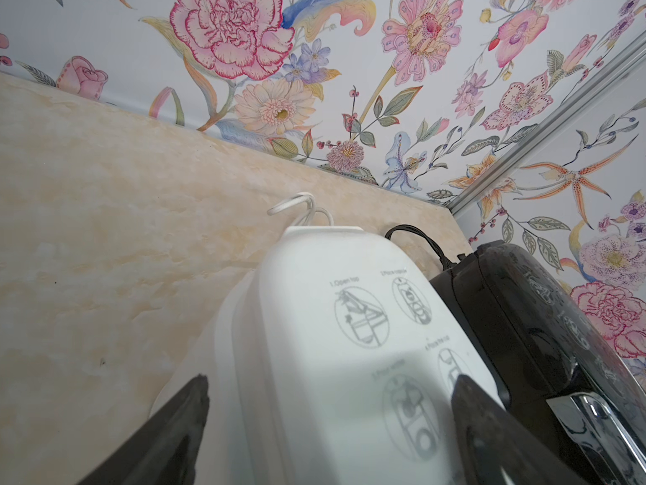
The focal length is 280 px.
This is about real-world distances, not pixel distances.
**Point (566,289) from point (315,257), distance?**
81.5cm

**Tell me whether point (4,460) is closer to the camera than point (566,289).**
yes

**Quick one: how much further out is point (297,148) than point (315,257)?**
46.3cm

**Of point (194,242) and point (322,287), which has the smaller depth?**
point (322,287)

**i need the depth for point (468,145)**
70.5cm

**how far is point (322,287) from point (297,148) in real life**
51.3cm

